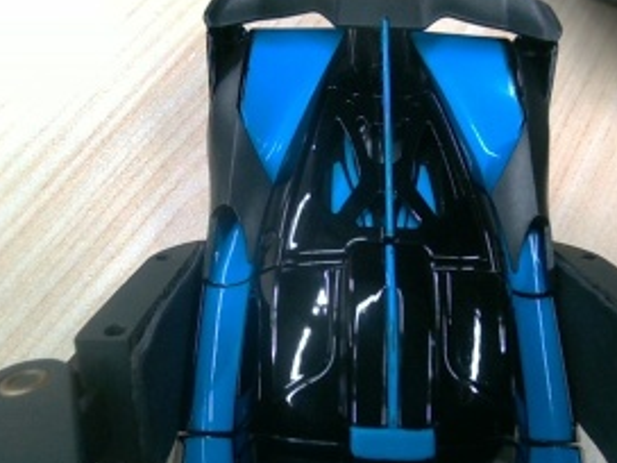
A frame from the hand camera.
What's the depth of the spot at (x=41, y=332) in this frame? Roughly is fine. ~0.11 metres.
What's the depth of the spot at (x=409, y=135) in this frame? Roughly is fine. ~0.09 metres.
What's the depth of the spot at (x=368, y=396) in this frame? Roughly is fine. ~0.07 metres.
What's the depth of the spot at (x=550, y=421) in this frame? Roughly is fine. ~0.07 metres.
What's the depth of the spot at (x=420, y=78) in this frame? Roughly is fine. ~0.09 metres.
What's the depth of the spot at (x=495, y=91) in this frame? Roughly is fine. ~0.09 metres.
